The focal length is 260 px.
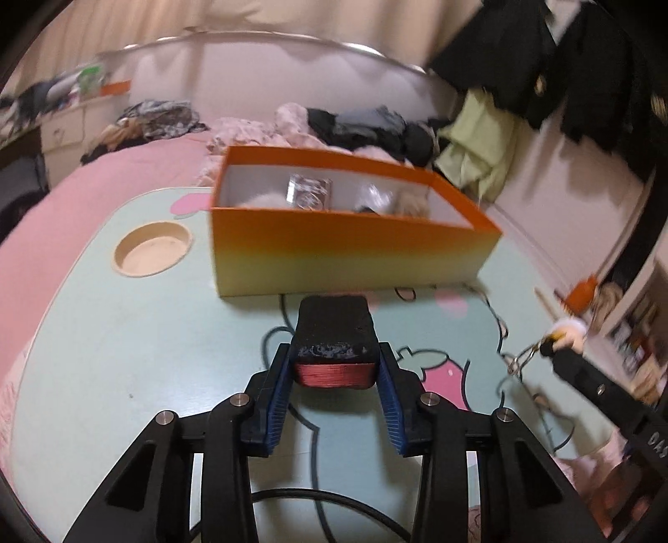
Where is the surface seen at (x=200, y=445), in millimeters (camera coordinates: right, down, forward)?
(-41, 49, 61)

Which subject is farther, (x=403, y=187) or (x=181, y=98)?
(x=181, y=98)

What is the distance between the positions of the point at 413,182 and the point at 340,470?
273 mm

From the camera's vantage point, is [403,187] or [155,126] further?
[155,126]

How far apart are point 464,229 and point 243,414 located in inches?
7.24

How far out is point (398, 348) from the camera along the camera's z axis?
16.5 cm

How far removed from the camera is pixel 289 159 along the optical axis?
225 millimetres

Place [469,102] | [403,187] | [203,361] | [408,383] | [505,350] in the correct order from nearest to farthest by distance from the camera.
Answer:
[408,383] < [203,361] < [505,350] < [403,187] < [469,102]

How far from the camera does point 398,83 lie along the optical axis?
0.96 metres

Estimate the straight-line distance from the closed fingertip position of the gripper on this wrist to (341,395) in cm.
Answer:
2.5

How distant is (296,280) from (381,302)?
0.215ft

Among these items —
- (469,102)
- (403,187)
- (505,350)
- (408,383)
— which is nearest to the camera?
(408,383)

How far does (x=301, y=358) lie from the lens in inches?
4.19

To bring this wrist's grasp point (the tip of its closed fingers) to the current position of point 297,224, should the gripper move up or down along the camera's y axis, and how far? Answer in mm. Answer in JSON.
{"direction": "up", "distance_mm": 70}

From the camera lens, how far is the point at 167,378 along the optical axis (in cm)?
11.4

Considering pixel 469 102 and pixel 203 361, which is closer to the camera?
pixel 203 361

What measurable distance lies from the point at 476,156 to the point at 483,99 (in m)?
0.27

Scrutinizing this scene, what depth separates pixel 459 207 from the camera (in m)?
0.23

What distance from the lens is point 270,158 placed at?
0.725ft

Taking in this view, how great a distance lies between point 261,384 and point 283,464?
5.1 cm

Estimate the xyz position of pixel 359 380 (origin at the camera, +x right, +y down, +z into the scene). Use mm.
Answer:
(12, 41, 109)

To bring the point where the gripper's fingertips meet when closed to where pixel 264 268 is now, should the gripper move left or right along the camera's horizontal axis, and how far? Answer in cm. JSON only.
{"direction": "left", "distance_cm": 4.2}

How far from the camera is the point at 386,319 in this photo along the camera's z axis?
7.11 inches

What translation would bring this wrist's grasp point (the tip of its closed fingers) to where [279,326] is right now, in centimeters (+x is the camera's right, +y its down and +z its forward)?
(-3.3, -1.1, 2.7)

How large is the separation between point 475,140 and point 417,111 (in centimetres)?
45.4

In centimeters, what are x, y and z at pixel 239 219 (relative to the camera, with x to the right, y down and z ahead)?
(-5.0, -3.6, 12.9)

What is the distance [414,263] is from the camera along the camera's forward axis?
0.617ft
